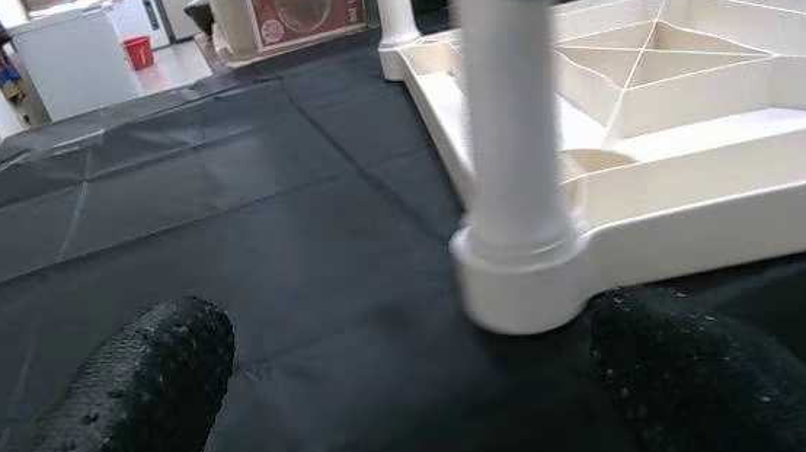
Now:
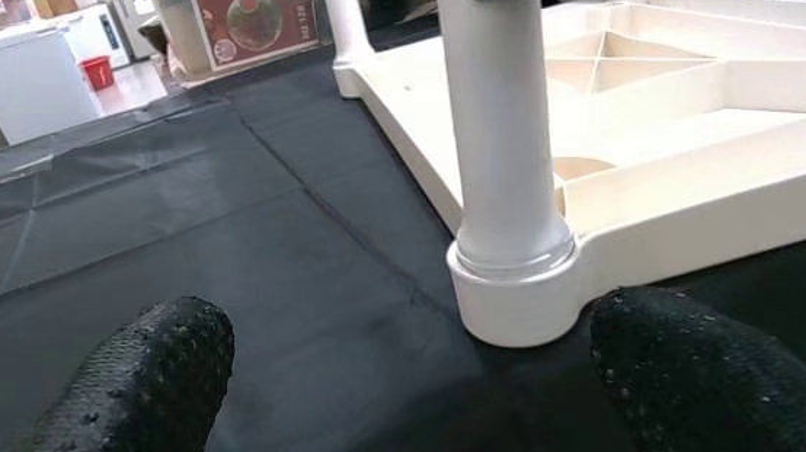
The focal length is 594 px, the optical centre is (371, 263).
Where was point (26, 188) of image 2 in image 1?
[79, 160]
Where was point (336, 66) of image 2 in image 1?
[382, 48]
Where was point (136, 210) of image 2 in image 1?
[188, 185]
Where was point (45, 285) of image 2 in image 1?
[102, 255]
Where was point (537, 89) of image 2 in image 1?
moved
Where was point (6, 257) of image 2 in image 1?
[63, 227]
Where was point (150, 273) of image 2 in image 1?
[205, 247]
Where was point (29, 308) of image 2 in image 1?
[88, 276]
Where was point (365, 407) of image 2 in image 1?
[429, 384]
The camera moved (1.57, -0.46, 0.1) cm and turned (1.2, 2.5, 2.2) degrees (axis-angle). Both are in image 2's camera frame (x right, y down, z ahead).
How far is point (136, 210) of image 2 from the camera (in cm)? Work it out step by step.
In image 1: (188, 185)
Lens distortion: small
With the camera's turn undone = (188, 185) rotated by (-1.2, -2.5, -2.2) degrees = (157, 204)
Shift in x = 157 - 136 = 21 px
Pixels from centre = 157 - 371 = -214 px
Depth = (focal length · move right - pixels from centre · move ahead) / shift = (594 · 1.57 - (-214) · 0.1) / 21 = (932.58 - (-21.4)) / 21 = 953.98 / 21 = 45.4 cm
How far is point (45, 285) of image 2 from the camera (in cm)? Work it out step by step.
In image 1: (102, 255)
Lens distortion: small
With the camera's turn undone = (102, 255) rotated by (-1.2, -2.5, -2.2) degrees = (70, 278)
Shift in x = 70 - 45 = 25 px
Pixels from centre = 70 - 371 = -301 px
Depth = (focal length · move right - pixels from centre · move ahead) / shift = (594 · 1.57 - (-301) · 0.1) / 25 = (932.58 - (-30.1)) / 25 = 962.68 / 25 = 38.5 cm
